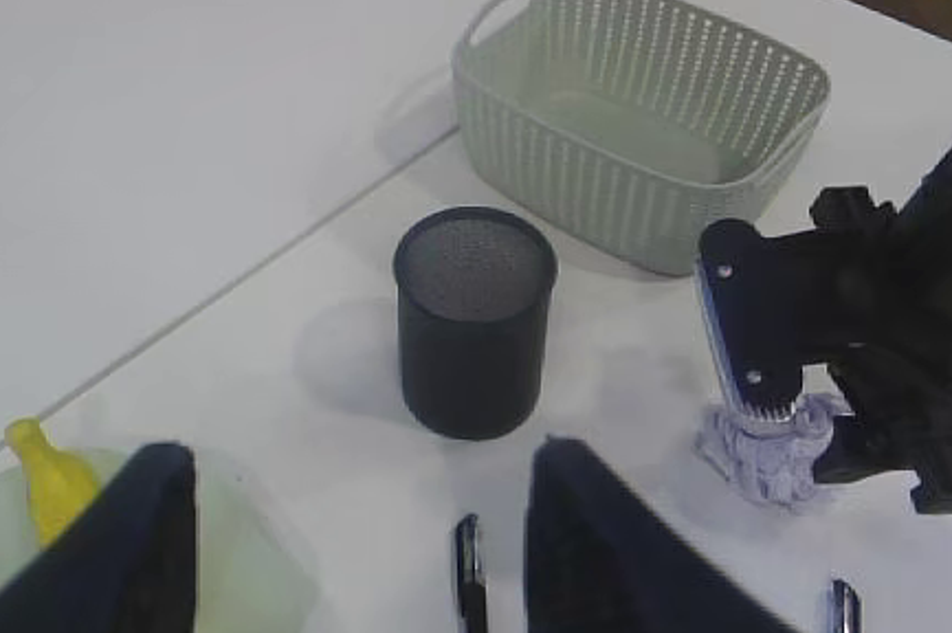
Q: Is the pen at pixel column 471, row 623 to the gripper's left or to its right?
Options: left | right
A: right
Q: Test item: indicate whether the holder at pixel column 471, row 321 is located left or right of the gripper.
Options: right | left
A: right
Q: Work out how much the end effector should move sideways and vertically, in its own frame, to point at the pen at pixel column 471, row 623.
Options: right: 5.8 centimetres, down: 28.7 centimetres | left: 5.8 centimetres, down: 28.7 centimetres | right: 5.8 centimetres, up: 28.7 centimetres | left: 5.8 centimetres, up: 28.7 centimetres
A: right: 5.8 centimetres, down: 28.7 centimetres
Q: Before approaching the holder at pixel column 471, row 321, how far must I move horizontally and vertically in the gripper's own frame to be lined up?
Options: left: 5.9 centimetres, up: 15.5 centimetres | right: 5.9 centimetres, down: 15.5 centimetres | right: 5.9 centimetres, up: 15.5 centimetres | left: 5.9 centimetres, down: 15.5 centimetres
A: right: 5.9 centimetres, down: 15.5 centimetres
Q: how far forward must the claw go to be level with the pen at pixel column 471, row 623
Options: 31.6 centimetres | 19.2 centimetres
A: 31.6 centimetres
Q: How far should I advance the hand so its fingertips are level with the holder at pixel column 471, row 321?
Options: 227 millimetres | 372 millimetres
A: 372 millimetres
